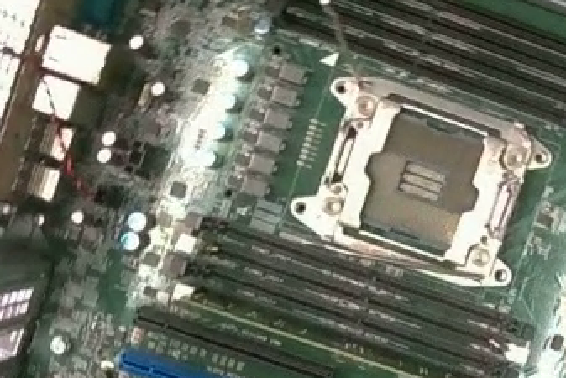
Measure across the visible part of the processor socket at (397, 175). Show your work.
Physical size ≈ 8.4 cm
Edges: (331, 153), (510, 214)
Size in the image = √((510 − 331)² + (214 − 153)²) = 189 px
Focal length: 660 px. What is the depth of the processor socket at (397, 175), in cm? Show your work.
Depth = focal length × physical size ÷ size in the image = 660 × 8.4 ÷ 189 = 29.3 cm
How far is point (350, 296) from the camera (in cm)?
29.4
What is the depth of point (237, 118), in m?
0.292
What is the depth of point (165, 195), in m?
0.294
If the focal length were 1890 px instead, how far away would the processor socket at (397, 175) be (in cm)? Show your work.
Depth = focal length × physical size ÷ size in the image = 1890 × 8.4 ÷ 189 = 84.0 cm
